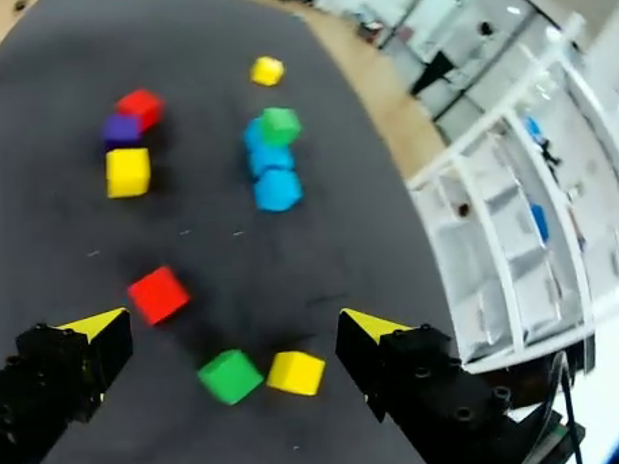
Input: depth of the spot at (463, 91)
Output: 2761 mm
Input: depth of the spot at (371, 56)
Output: 3148 mm
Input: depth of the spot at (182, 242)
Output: 225 mm
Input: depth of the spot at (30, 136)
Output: 167 mm
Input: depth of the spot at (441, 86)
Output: 2995 mm
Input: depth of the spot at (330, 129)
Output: 426 mm
